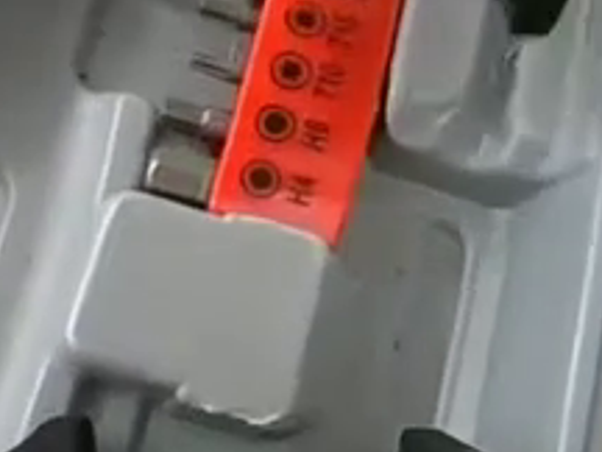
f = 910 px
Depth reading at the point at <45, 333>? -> Roughly 104 millimeters
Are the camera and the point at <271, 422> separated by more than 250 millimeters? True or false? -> False
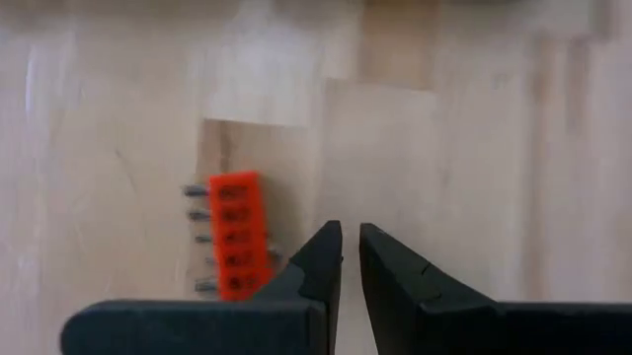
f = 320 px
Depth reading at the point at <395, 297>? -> Roughly 67 millimeters
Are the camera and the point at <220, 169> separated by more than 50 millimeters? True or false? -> True
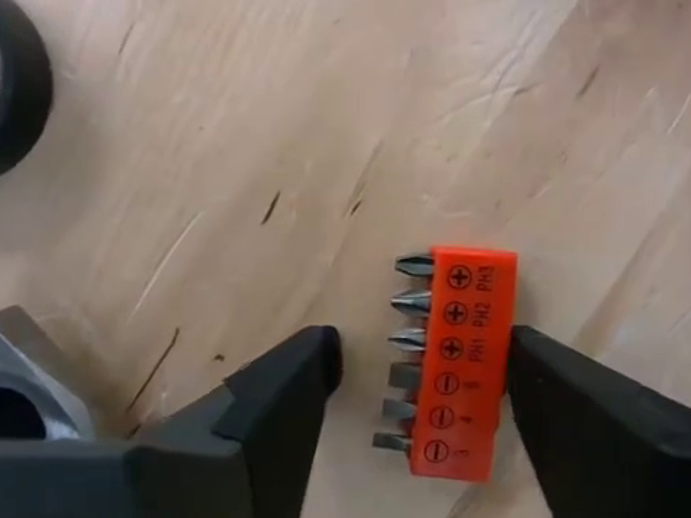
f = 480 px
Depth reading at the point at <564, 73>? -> Roughly 86 millimeters
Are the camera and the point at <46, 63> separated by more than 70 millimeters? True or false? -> True
